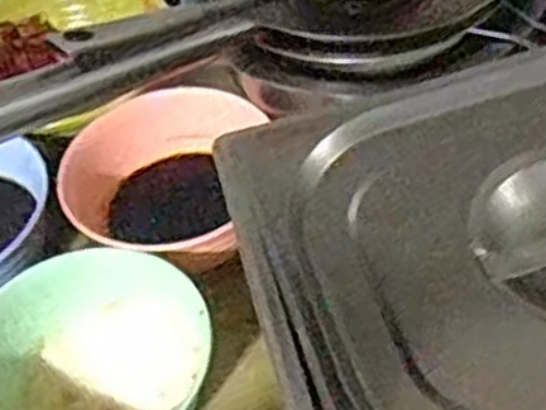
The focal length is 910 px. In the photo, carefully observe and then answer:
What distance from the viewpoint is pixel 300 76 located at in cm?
64.4

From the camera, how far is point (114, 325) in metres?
0.637

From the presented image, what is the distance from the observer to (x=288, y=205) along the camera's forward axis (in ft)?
1.565

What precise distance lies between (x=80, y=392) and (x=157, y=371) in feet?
0.222

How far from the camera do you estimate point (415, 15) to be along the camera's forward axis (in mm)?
677

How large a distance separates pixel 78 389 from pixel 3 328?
0.217 ft

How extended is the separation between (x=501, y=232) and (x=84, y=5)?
19.35 inches

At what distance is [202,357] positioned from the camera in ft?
1.950

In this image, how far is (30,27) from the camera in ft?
2.746

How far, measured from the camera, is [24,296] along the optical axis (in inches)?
25.65

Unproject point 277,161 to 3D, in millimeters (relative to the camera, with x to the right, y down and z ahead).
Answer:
(3, -24, 495)

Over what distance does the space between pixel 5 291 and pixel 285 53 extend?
25.1 centimetres

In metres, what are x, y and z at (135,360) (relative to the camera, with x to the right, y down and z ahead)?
(-0.089, 0.103, 0.619)

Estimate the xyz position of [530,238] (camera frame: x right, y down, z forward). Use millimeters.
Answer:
(132, 17, 456)

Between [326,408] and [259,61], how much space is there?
31.2cm

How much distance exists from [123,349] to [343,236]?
0.728ft

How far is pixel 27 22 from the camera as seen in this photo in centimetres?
84.0

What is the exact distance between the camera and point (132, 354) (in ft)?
2.040
